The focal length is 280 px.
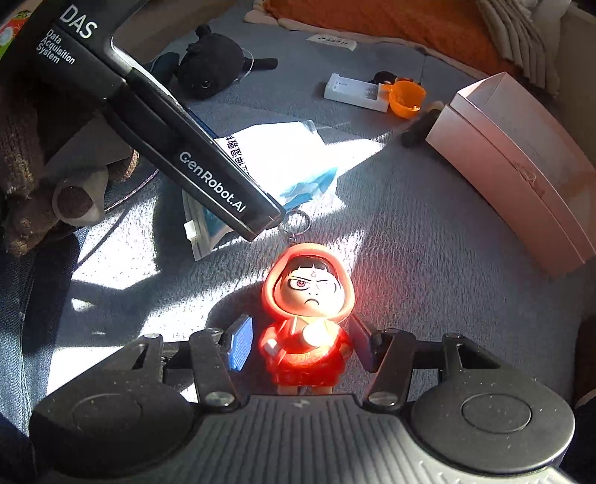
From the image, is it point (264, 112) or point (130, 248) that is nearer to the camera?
point (130, 248)

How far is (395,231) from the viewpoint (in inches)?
8.15

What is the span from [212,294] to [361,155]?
0.18 m

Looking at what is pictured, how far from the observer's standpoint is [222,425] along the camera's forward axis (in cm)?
5.0

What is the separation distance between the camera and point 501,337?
0.17 metres

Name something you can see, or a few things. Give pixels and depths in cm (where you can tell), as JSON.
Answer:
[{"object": "grey-blue blanket", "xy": [428, 238], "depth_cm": 20.4}, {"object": "red-hooded figurine", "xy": [306, 317], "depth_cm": 12.1}, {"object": "metal keyring", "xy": [297, 223]}]

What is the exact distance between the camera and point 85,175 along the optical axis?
0.11 metres

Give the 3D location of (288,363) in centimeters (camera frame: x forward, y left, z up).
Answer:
(11.1, 0.6, -4.6)

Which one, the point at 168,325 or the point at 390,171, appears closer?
the point at 168,325

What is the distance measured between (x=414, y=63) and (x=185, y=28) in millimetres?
878

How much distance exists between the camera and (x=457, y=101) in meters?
0.19

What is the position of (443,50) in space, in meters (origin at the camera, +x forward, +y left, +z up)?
(0.399, -0.285, 0.414)

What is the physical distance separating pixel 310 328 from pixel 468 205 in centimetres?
20.2

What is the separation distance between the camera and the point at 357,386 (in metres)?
0.15

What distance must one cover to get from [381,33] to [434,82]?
0.20 m

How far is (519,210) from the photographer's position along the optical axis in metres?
0.19

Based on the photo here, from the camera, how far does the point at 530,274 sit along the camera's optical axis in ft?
0.64

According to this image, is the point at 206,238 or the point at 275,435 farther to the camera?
the point at 206,238
